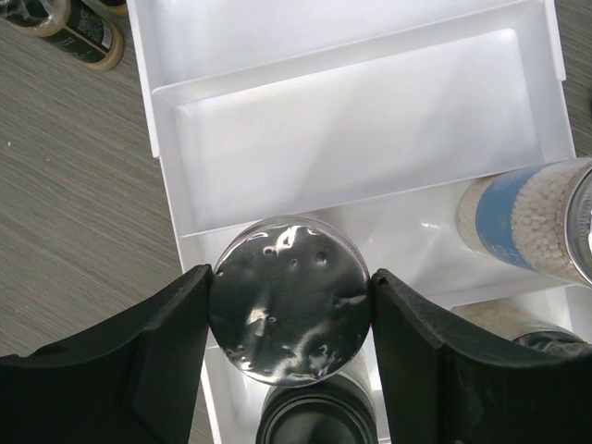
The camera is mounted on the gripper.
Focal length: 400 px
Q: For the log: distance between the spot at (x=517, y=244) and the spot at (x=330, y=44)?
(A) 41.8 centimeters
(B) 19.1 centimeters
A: (B)
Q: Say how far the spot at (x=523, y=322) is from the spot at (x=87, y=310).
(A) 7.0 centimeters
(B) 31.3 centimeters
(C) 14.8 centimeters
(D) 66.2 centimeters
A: (B)
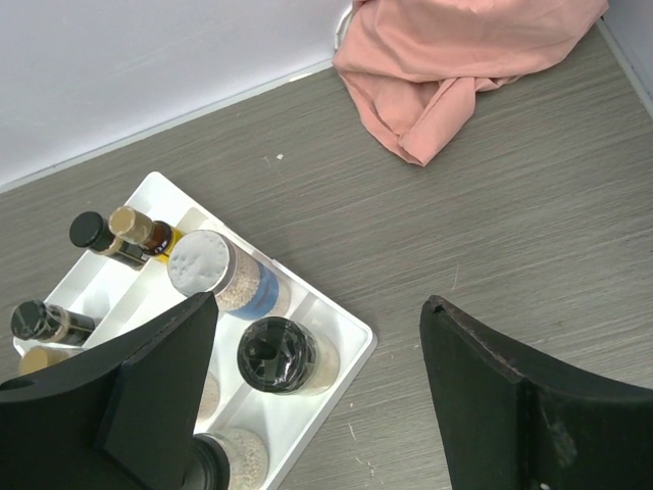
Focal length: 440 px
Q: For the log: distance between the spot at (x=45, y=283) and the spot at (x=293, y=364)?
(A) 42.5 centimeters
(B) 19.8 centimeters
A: (A)
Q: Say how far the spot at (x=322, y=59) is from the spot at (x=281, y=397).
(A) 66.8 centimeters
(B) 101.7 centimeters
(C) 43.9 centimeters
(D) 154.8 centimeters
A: (C)
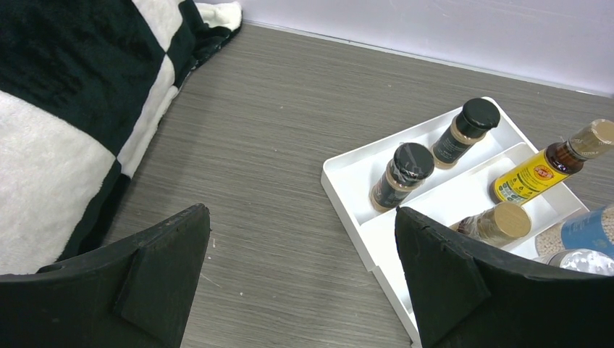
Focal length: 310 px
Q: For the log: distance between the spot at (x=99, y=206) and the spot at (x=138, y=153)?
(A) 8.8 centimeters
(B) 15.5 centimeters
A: (A)
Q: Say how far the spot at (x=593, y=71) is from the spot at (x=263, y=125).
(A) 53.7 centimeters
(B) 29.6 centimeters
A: (A)
